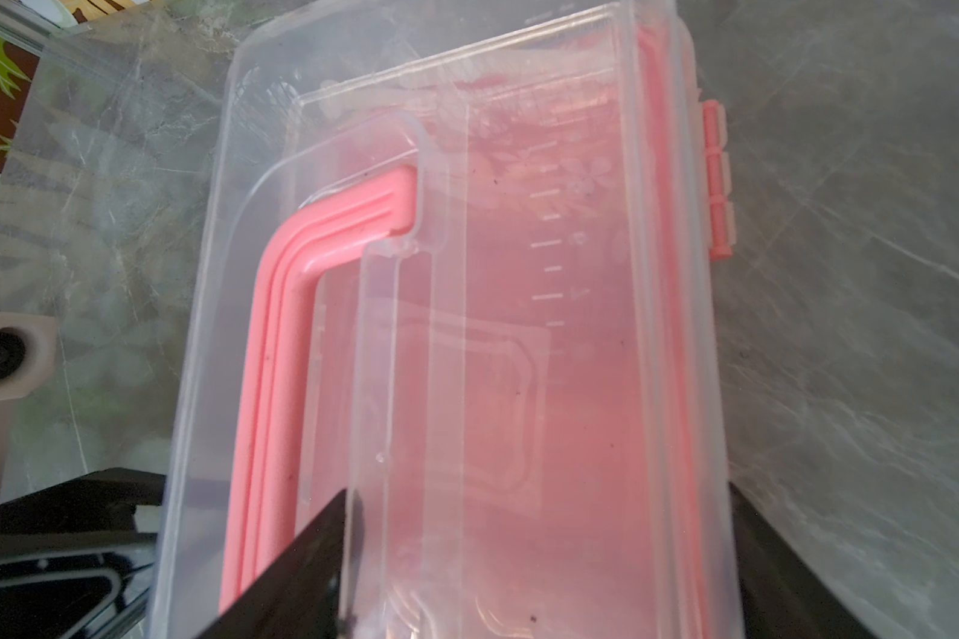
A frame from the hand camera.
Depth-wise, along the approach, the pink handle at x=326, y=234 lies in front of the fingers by 42 mm.
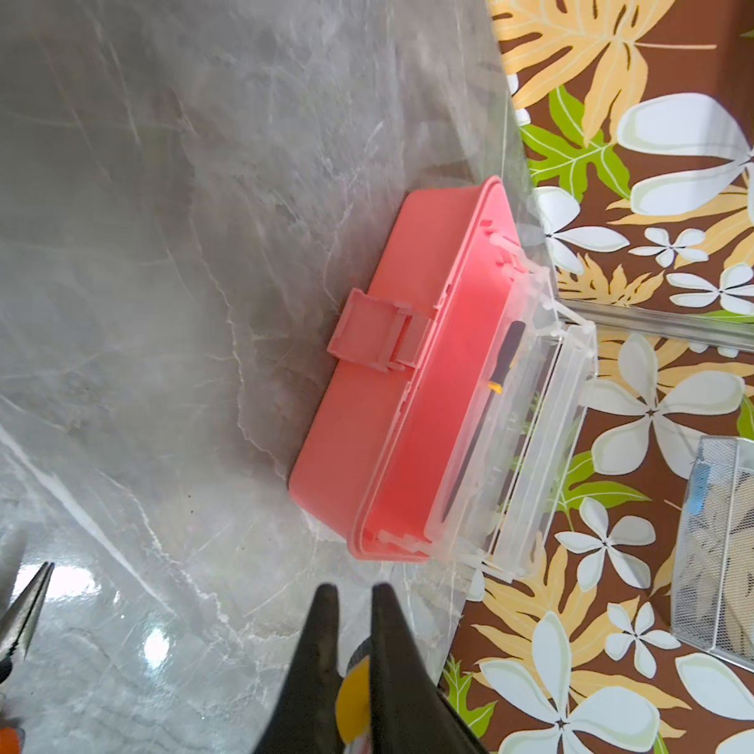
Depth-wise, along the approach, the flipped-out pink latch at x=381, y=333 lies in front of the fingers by 212 mm.
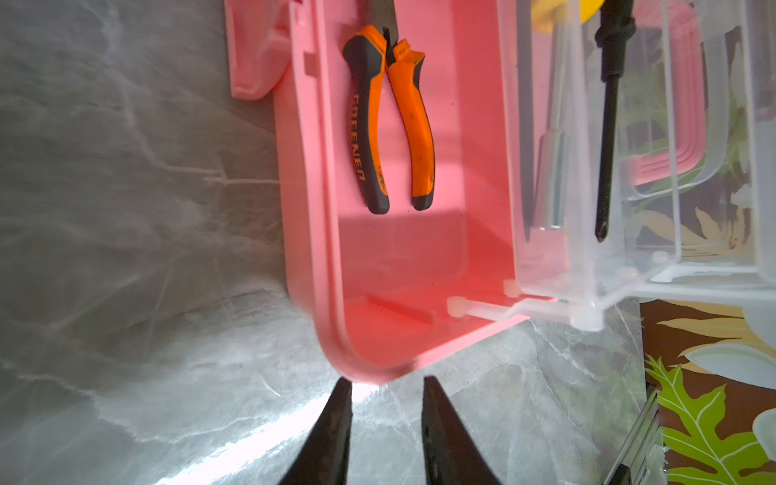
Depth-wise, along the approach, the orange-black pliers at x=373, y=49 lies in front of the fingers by 110 mm.
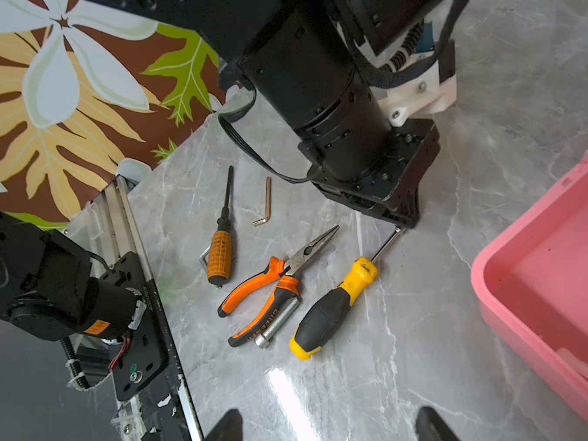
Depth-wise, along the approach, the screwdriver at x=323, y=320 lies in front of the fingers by 155 mm.
